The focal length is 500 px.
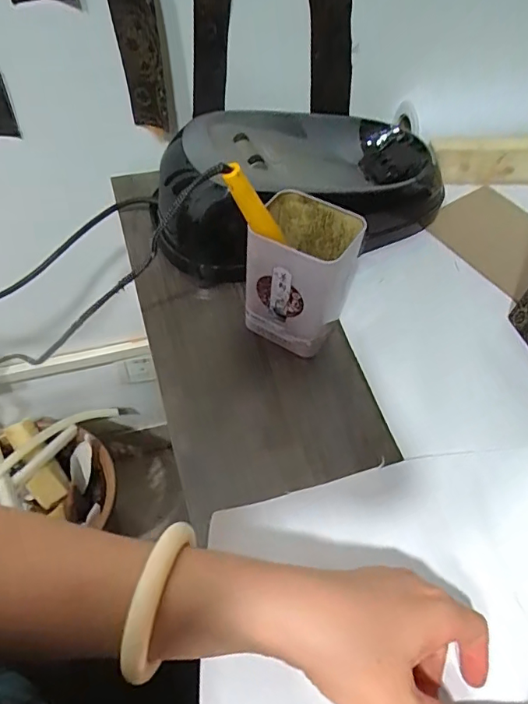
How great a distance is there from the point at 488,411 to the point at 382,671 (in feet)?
0.799

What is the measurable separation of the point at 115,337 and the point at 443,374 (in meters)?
0.474

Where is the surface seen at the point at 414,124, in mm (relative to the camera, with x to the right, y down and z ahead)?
(175, -264, 581)

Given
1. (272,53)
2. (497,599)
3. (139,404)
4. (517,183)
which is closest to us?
(497,599)

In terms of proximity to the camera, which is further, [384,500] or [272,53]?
[272,53]

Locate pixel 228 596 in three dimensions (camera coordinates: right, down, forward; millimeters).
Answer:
(-17, 116, 238)

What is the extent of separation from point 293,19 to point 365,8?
0.078 metres

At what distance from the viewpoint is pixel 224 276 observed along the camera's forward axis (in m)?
0.464

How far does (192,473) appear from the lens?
0.371 meters

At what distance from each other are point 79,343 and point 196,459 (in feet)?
1.328

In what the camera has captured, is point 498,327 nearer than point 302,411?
No

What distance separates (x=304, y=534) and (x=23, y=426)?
0.616 m

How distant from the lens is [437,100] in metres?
0.613

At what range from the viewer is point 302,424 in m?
0.403

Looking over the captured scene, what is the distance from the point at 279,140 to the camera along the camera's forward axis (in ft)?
1.639

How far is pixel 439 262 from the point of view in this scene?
519mm

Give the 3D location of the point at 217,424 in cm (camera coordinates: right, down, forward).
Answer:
(-3.7, 5.8, 40.0)

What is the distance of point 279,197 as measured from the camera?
0.381 m

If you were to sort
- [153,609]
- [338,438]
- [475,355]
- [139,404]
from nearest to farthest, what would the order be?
[153,609]
[338,438]
[475,355]
[139,404]

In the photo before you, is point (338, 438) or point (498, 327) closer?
point (338, 438)

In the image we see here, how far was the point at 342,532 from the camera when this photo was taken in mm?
347

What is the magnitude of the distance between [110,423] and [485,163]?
0.748 meters

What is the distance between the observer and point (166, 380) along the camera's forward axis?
0.417 meters
